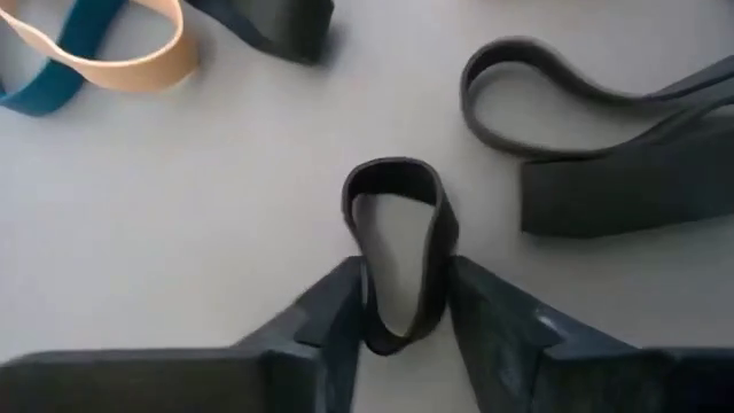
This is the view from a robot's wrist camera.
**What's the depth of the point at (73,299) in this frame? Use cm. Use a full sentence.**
Relative to the camera, the point at (73,299) sits at a depth of 13.8 cm.

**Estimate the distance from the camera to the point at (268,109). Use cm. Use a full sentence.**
The distance from the camera to the point at (268,109) comes out to 12.9 cm.

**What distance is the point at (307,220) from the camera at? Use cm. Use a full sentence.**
The depth of the point at (307,220) is 12.1 cm.

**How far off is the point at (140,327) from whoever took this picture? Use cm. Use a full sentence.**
The point at (140,327) sits 13.1 cm from the camera.

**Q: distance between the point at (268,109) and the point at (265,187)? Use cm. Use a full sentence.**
Between the point at (268,109) and the point at (265,187), the distance is 2.7 cm.

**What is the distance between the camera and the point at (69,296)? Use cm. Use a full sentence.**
The point at (69,296) has a depth from the camera of 13.9 cm.

